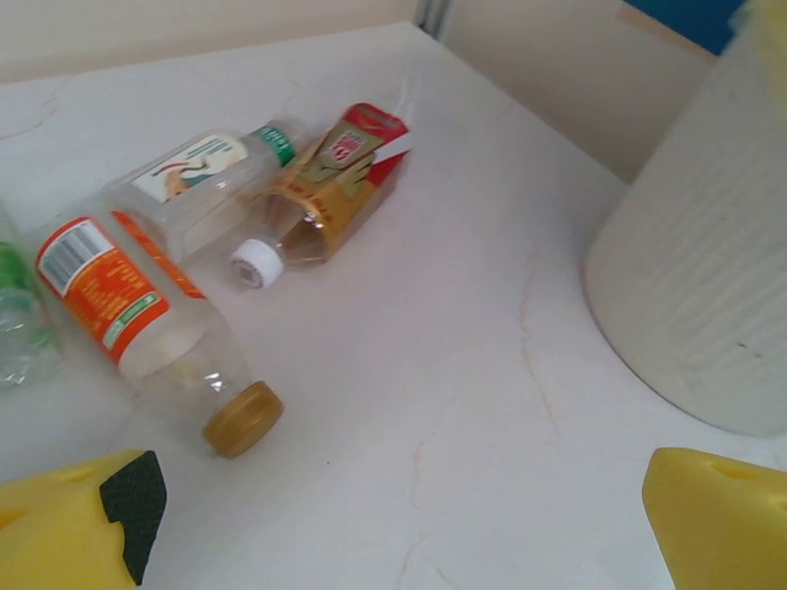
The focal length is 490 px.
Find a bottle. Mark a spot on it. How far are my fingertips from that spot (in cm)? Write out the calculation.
Where the fingertips would meet: pixel (402, 474), depth ≈ 9.4 cm
Bottle: pixel (167, 341), depth ≈ 24.1 cm
Forward = object depth - fingertip depth = 24.1 - 9.4 = 14.7 cm
Right of the fingertips ≈ -11.5 cm
Down from the fingertips ≈ -1.1 cm
Total distance = sqrt(forward^2 + right^2 + down^2) = sqrt(14.7^2 + (-11.5)^2 + (-1.1)^2) = 18.7 cm
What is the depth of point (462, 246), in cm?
41.2
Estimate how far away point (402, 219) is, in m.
0.41
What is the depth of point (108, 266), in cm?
24.8
